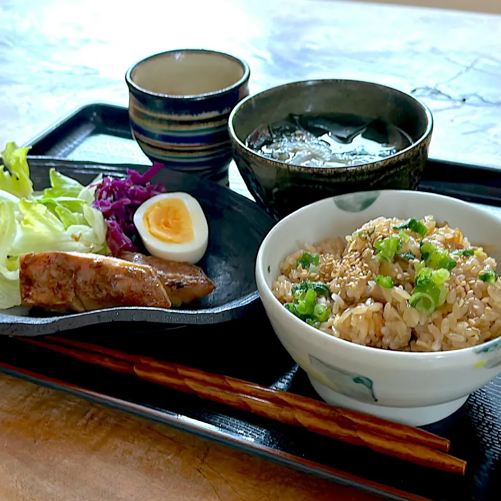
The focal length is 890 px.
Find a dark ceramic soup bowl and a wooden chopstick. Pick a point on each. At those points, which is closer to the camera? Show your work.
Dark ceramic soup bowl: pixel (329, 180), depth ≈ 45.6 cm
Wooden chopstick: pixel (267, 409), depth ≈ 40.3 cm
Comparison: 40.3 < 45.6
Closer: wooden chopstick
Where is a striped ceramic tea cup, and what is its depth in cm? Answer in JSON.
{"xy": [187, 108], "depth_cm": 51.7}
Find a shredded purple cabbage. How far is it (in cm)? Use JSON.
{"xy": [124, 206], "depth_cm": 51.9}
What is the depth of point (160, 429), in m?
0.416
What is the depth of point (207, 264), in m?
0.504
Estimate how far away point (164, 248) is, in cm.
49.4
